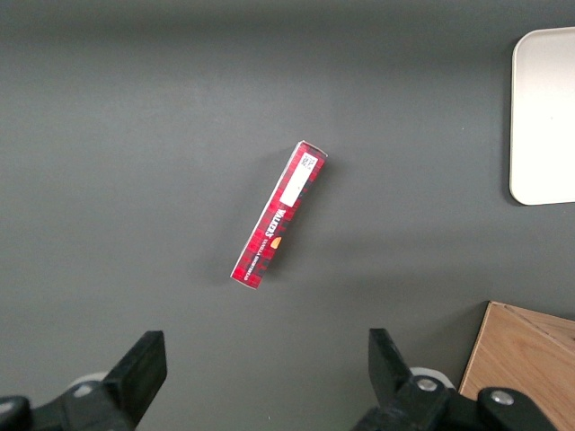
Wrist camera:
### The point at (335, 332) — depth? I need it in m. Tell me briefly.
Somewhere near 0.588 m.

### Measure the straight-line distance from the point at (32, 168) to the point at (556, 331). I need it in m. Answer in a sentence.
That's roughly 0.814 m.

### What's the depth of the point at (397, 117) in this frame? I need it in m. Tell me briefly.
0.536 m.

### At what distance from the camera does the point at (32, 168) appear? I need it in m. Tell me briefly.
Maybe 0.539 m.

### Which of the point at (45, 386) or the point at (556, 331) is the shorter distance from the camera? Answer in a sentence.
The point at (556, 331) is closer.

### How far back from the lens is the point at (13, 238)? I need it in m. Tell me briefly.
Estimated at 0.555 m.

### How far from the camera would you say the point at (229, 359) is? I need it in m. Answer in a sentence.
I'd estimate 0.592 m.

